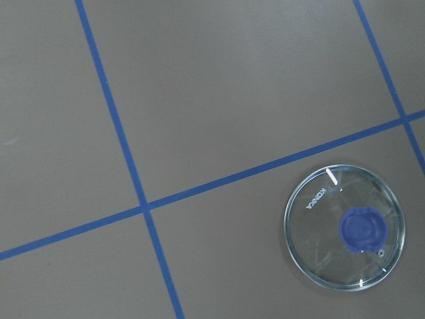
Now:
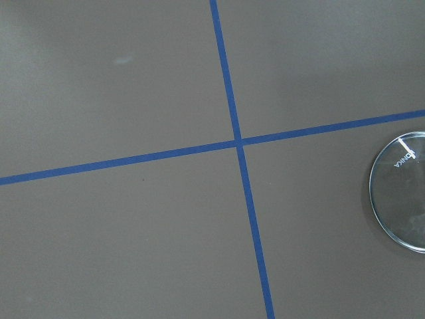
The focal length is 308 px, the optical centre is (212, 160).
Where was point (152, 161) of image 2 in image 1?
[55, 242]
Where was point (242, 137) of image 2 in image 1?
[148, 201]
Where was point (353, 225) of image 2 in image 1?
[275, 273]
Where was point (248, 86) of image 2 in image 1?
[147, 147]
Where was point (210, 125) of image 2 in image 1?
[113, 194]
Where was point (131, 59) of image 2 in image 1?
[18, 138]
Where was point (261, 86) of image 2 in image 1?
[161, 144]
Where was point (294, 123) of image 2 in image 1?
[200, 178]
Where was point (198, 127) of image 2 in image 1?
[100, 199]
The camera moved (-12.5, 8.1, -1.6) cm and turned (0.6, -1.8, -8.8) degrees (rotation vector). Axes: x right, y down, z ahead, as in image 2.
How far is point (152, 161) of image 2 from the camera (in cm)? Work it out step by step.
Match in image 1: (55, 242)
Lens distortion: small
With the camera's turn undone = (55, 242) rotated by (-0.6, 1.8, 8.8) degrees = (56, 220)
Shift in x = 56 - 152 = -96 px
Pixels from centre = 56 - 212 = -156 px
Depth = (focal length * move right - pixels from centre * move ahead) / shift = (308 * (-12.5) - (-156) * (-1.6)) / (-96) = (-3850 - 249.6) / (-96) = -4099.6 / (-96) = 42.7 cm
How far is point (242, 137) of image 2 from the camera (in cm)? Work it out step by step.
Match in image 1: (148, 201)
Lens distortion: small
With the camera's turn undone = (148, 201) rotated by (-0.6, 1.8, 8.8) degrees = (152, 195)
Shift in x = 152 - 242 = -90 px
Pixels from centre = 152 - 212 = -60 px
Depth = (focal length * move right - pixels from centre * move ahead) / shift = (308 * (-12.5) - (-60) * (-1.6)) / (-90) = (-3850 - 96) / (-90) = -3946 / (-90) = 43.8 cm
